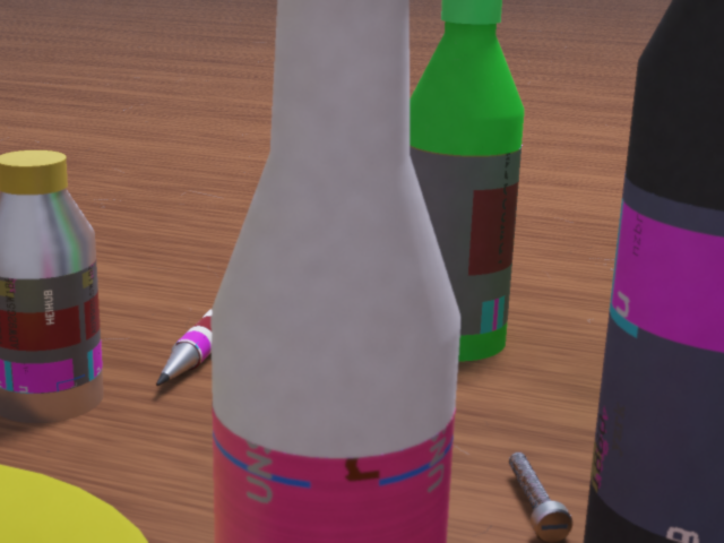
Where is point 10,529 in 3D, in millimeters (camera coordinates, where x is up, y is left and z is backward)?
(-94, 127, -393)

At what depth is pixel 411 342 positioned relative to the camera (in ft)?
0.785

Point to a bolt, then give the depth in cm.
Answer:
(546,513), 41.1 cm

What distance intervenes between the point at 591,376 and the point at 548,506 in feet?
0.527

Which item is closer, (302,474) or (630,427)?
(302,474)

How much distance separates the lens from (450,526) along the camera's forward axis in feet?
1.397

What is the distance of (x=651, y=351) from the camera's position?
33.9 cm

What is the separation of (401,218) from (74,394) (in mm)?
302

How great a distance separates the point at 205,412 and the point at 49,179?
12.9 cm

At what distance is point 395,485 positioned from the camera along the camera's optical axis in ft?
0.814

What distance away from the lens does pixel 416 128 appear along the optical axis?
54.8 cm

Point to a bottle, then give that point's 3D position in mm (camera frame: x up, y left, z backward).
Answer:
[471,167], at (52, -54, -541)

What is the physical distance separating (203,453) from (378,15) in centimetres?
29.1

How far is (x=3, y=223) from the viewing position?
1.549ft

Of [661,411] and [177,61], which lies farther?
[177,61]

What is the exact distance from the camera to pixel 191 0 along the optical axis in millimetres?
2311

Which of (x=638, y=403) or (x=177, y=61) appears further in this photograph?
(x=177, y=61)

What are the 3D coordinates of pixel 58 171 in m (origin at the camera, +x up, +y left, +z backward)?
(0.044, 0.133, -0.476)

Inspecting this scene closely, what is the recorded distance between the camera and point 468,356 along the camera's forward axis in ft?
1.889
